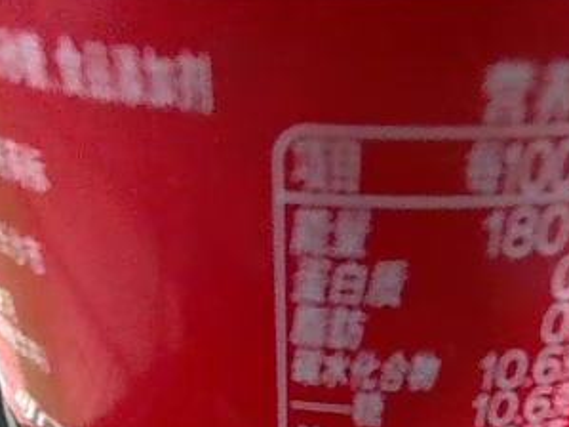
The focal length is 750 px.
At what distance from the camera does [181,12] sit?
41 millimetres

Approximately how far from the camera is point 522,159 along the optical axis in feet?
0.142

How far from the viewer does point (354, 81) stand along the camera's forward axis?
0.041 meters

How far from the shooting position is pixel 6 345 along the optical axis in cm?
5.5

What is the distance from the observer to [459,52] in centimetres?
4.1

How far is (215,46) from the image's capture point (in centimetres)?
4.2

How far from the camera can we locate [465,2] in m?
0.040

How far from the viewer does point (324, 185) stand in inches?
1.74
